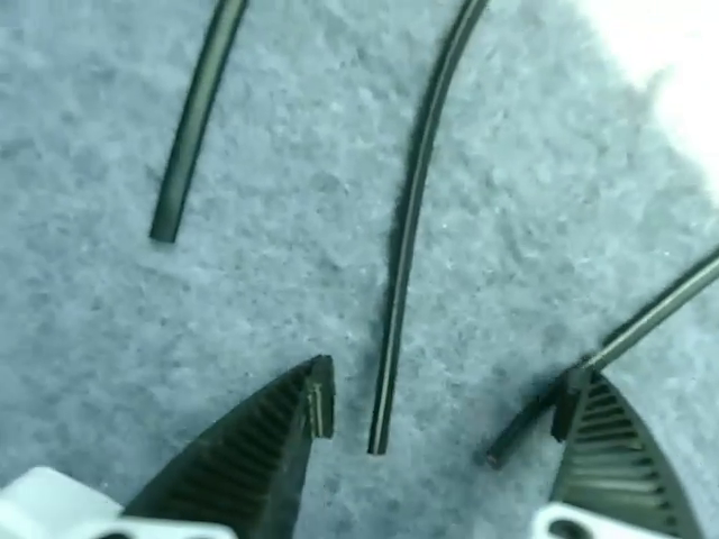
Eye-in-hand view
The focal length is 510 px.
Find the real distance, not the image one, between the surface at 149,292 and the surface at 438,84. Answer in centimetres. Format: JSON
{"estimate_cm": 7.7}

At what distance from the camera does the surface at 163,409 appear? Answer in centimetres. Format: JSON
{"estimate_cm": 11.8}

What depth would a depth sensor at the camera report for the surface at 214,380? Answer in centimetres. Format: JSON
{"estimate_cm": 11.7}

What's the z-distance of the surface at 252,233 from the camera? Answer in centimetres. Format: JSON
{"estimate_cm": 11.2}

Give me the range from the camera to the surface at 149,292. Answer in centimetres. Format: JSON
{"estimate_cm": 11.3}

Estimate how far from the lens the surface at 421,310 is. Answer in centimetres. Format: JSON
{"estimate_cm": 11.8}

